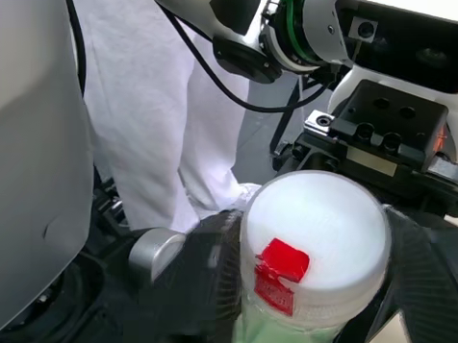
The span of the ribbed white cap seen at (x=318, y=213) from edge to edge is 1.4 inches.
